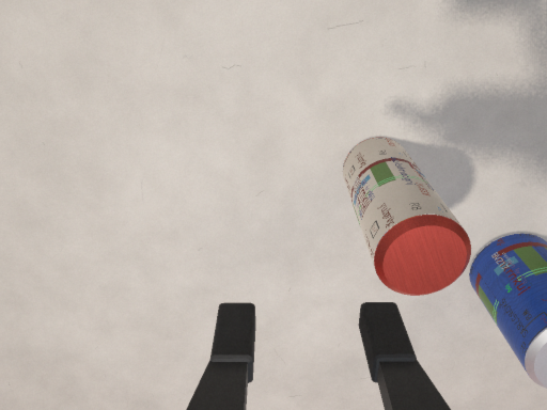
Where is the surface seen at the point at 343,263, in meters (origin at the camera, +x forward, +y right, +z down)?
(0.407, 0.063, 0.052)

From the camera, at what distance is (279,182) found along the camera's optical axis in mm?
370

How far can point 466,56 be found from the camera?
0.325 metres

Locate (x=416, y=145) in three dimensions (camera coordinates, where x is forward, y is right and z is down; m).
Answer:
(0.356, 0.112, -0.047)

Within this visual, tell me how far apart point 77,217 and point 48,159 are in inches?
2.13

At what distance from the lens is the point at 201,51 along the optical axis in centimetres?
32.3

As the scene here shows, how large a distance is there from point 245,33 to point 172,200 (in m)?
0.146

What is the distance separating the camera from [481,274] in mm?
385

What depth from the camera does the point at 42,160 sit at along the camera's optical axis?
361 millimetres

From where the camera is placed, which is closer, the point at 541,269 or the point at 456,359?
the point at 541,269

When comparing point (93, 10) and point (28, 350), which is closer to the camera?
point (93, 10)

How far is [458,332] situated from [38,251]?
1.319ft

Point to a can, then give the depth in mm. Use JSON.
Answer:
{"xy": [404, 220], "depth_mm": 239}

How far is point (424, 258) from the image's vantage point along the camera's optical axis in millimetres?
245

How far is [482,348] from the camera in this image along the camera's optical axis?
0.455 meters

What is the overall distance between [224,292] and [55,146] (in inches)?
7.53

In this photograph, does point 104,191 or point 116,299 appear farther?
point 116,299

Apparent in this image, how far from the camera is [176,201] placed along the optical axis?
1.241ft
